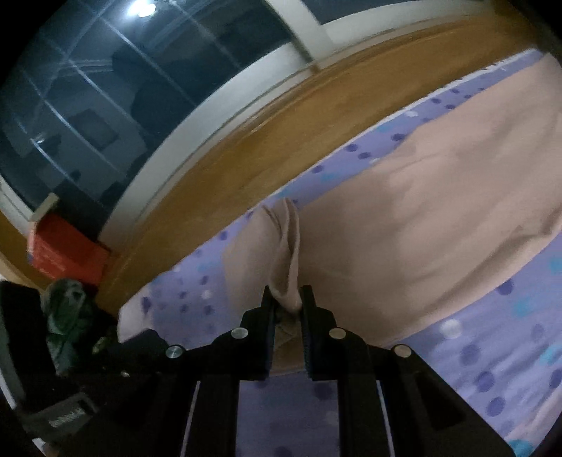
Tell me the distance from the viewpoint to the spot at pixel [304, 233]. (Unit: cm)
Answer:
I'd say 16.4 centimeters.
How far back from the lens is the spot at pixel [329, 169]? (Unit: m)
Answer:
About 0.196 meters.
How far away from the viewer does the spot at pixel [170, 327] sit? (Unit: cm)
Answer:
It's roughly 20.2 centimeters from the lens.
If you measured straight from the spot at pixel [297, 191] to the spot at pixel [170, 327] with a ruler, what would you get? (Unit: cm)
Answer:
Approximately 20.0 centimeters.
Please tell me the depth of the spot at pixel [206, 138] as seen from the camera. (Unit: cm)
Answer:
About 29.1 centimeters.
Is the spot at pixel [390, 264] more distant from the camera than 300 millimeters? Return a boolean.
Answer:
False
